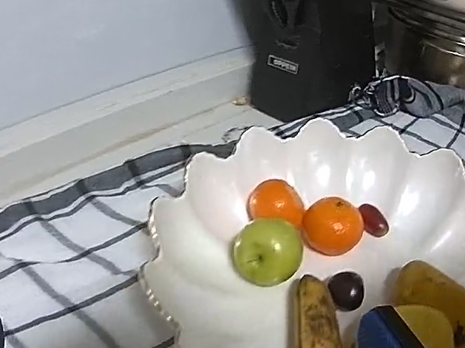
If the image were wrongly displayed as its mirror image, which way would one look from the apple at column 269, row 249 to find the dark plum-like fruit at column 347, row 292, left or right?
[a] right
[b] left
[b] left

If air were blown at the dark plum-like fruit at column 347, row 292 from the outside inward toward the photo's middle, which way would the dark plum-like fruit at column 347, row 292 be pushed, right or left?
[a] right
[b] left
[b] left

